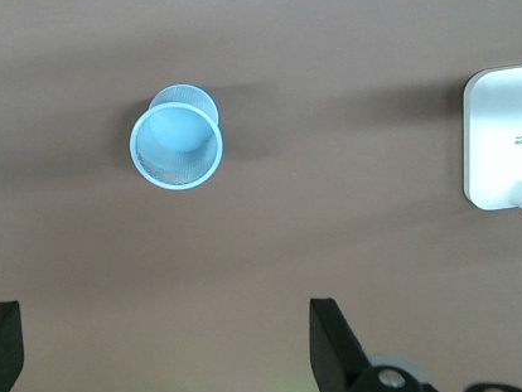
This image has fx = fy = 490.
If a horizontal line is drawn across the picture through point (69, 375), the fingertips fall above it.
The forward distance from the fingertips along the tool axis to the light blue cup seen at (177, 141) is 39.8 cm.
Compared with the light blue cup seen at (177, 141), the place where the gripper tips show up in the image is lower.
